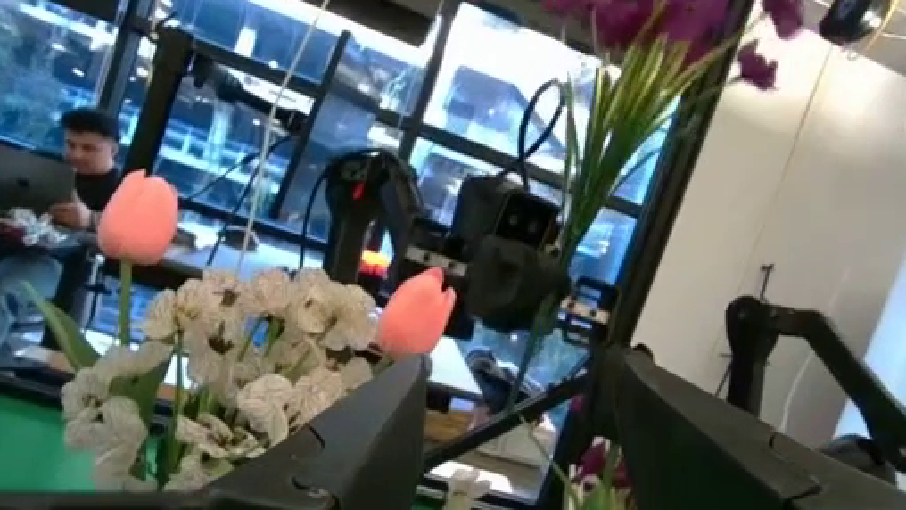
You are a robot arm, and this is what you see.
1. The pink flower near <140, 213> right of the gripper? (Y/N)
N
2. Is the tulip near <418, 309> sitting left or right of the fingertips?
left
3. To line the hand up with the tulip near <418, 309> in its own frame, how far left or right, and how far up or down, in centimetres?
3.8 left, 5.7 down
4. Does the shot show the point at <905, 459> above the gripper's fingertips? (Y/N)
N
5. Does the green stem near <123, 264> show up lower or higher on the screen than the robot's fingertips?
higher
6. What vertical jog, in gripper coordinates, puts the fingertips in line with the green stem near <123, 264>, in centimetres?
3.7 down
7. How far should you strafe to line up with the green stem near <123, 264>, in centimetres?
18.9 left
